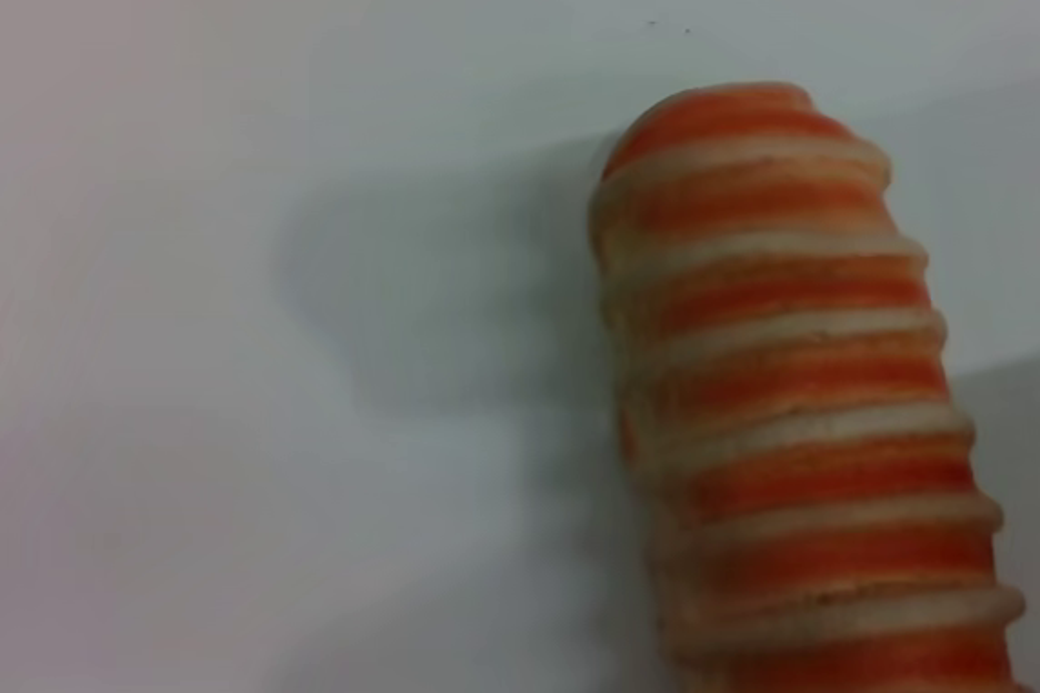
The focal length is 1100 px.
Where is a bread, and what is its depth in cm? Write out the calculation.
Position in the image: (797, 439)
Opposite edges: (624, 447), (946, 380)
Span in pixels = √((946 - 624)² + (447 - 380)²) = 329 px
Real span ≈ 5.8 cm
Distance from the camera = focal length × real span / span in pixels = 1100 × 5.8 / 329 = 19.4 cm
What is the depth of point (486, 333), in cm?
22.9
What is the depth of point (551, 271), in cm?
23.4
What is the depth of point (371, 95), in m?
0.248
